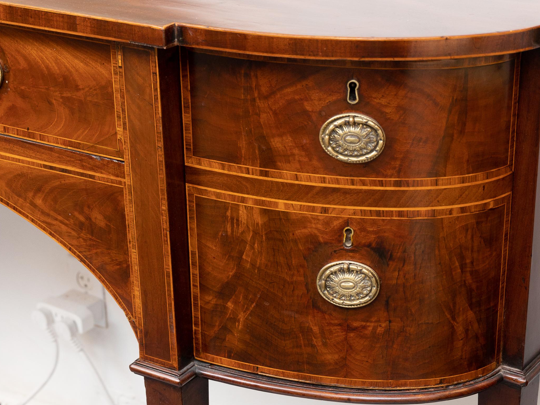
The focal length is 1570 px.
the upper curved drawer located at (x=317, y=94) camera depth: 1.70 meters
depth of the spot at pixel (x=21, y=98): 1.84 meters
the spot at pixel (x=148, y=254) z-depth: 1.81 meters
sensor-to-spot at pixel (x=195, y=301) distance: 1.84 meters
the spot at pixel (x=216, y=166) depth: 1.76 meters
